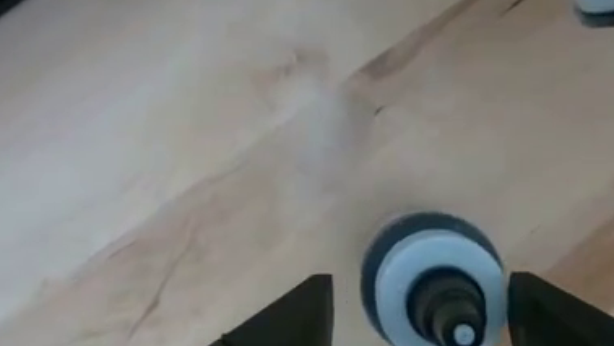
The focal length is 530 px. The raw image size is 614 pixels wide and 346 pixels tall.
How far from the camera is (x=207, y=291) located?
0.208 meters

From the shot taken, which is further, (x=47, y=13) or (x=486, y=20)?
(x=47, y=13)

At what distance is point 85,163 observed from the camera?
0.217 metres

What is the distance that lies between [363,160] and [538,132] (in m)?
0.069

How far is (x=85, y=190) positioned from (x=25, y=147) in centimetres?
2.9

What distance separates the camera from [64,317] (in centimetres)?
21.4

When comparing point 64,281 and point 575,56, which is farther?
point 64,281

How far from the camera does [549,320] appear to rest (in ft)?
0.255

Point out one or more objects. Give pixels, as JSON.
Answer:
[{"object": "dark-topped food coloring bottle", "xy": [437, 296]}]

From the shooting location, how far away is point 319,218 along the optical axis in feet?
0.669

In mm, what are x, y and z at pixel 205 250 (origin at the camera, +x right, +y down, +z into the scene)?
(-38, 30, 209)

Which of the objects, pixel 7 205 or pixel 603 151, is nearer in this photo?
pixel 603 151

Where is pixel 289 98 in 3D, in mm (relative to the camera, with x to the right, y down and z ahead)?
(-6, -28, 208)

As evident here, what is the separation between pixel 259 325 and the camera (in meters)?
0.080

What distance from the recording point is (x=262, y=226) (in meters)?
0.206

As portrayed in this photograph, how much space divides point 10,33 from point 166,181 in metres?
0.083

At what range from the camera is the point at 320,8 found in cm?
20.8

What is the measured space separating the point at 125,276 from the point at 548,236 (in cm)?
16.5
